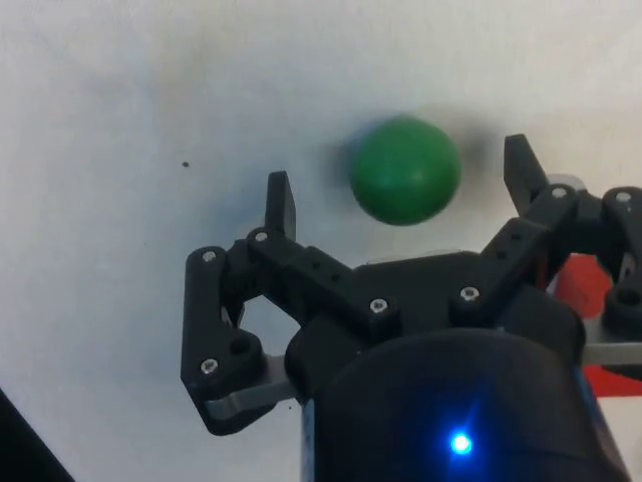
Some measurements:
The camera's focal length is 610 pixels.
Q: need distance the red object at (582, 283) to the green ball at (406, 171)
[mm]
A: 119 mm
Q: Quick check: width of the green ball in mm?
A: 41 mm
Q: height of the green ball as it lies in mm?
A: 42 mm
